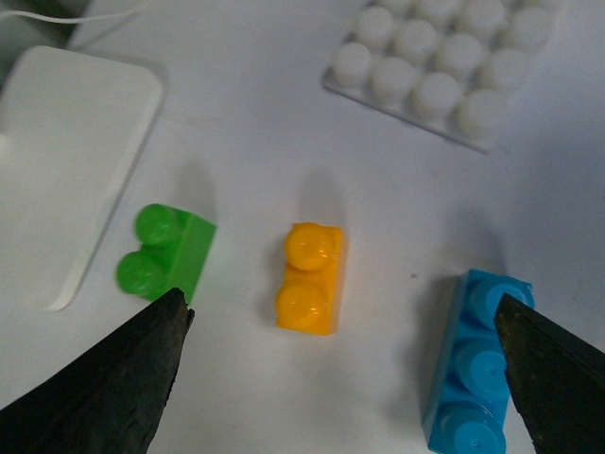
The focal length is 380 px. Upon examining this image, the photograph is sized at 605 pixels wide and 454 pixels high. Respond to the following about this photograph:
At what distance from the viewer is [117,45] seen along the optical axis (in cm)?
35.7

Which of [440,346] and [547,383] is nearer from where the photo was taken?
[547,383]

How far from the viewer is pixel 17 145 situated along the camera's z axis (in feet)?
1.08

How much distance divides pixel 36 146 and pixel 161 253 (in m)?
0.18

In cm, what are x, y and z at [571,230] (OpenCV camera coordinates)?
(16.4, -0.1, 22.8)

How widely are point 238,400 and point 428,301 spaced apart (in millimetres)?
141

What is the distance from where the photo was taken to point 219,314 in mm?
268

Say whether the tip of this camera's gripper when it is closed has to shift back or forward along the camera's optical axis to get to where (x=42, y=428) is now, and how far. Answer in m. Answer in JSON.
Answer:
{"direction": "back", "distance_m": 0.045}

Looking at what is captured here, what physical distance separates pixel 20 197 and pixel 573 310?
1.354 ft

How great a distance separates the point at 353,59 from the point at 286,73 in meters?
0.06

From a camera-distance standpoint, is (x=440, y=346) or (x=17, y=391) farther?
(x=17, y=391)

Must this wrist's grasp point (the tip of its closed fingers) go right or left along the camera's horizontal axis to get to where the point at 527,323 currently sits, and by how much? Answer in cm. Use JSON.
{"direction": "right", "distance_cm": 4.2}

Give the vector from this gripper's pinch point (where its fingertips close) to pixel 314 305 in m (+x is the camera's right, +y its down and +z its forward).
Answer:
(-0.004, 0.020, 0.097)

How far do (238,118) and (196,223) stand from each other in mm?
101

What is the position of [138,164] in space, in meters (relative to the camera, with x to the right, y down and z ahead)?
(-0.138, -0.058, 0.316)

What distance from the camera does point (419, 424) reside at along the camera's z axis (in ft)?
0.73

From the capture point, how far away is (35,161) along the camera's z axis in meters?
0.32

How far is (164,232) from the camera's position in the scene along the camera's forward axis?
23.3 centimetres

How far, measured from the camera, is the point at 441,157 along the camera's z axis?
25.6cm

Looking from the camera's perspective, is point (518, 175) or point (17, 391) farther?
point (17, 391)

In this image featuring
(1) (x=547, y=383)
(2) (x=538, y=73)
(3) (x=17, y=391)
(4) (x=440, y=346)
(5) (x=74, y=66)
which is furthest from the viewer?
(5) (x=74, y=66)

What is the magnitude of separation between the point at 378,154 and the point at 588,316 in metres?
0.16

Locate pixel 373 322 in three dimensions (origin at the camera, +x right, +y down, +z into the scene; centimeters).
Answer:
(4.6, 5.7, 24.1)

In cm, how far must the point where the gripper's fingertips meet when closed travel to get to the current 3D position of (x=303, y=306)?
9.9

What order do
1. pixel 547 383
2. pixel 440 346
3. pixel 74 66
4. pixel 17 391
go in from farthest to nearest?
pixel 74 66, pixel 17 391, pixel 440 346, pixel 547 383

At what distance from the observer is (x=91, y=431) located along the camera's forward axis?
0.06m

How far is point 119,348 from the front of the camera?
0.07m
